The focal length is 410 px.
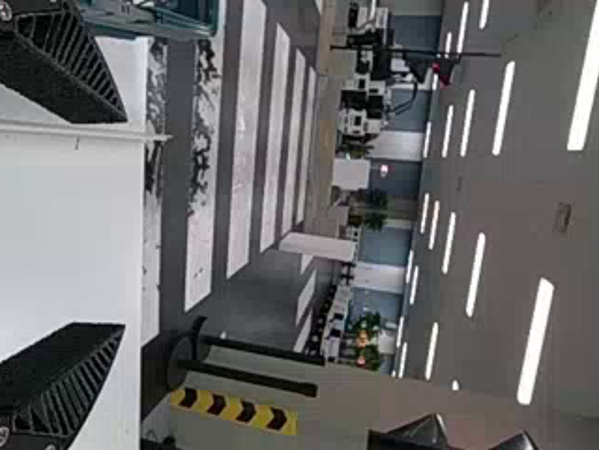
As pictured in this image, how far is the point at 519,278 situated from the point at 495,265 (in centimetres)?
88.6

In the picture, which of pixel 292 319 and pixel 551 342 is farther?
pixel 292 319

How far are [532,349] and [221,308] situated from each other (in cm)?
288.9

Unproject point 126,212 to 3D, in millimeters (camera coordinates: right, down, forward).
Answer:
(-243, -17, 550)

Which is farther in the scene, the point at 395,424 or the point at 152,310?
the point at 395,424

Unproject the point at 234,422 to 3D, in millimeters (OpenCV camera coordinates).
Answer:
(-388, 1179, 2391)

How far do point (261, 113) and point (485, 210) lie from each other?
13.366 feet

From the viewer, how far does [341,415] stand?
2.47 metres

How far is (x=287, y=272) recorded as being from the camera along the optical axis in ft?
18.68

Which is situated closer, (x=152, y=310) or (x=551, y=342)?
(x=152, y=310)

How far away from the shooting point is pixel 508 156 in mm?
5465

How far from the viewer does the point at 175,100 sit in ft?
6.86

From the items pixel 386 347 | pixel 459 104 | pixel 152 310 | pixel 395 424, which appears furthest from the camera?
pixel 386 347

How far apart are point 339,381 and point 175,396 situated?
1112mm

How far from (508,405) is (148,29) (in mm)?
3160

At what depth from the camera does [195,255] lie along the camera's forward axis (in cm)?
259.9

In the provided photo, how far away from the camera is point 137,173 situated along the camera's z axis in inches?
22.25

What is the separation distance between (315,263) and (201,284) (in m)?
6.01

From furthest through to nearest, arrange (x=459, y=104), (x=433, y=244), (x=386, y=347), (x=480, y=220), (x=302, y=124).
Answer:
(x=386, y=347) → (x=433, y=244) → (x=459, y=104) → (x=480, y=220) → (x=302, y=124)

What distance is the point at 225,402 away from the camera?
7.959 feet

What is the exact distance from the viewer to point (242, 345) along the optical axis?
9.112 feet

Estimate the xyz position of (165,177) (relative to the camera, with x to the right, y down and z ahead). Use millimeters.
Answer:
(-711, -253, 2100)

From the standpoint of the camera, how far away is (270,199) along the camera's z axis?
4.28 metres
